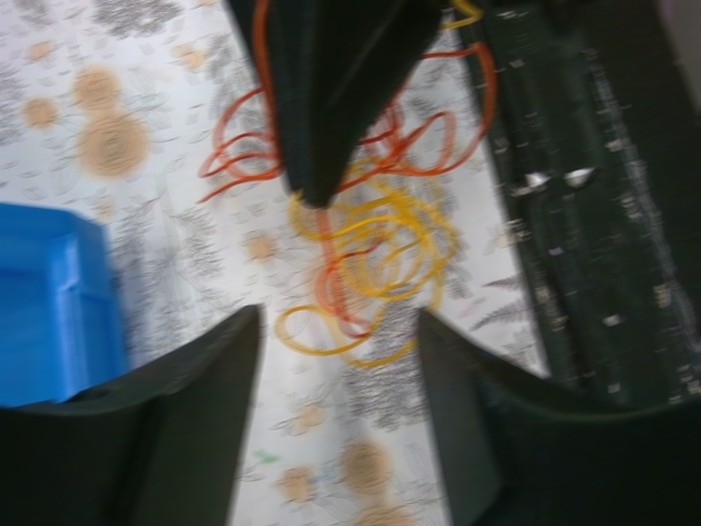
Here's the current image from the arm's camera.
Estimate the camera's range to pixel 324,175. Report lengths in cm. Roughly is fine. Estimated at 15 cm.
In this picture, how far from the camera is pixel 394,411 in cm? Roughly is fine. Its depth is about 25 cm.
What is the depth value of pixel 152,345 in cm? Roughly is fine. Somewhere near 25 cm.
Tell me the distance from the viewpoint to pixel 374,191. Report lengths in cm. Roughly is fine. 27 cm, roughly.
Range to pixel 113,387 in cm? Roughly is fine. It's roughly 8 cm from the lens.
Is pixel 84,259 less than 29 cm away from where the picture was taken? Yes.
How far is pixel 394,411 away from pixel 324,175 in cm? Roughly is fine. It comes to 15 cm.
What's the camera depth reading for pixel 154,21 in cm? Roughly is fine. 29 cm.
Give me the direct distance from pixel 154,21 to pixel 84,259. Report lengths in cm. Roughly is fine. It's about 18 cm.
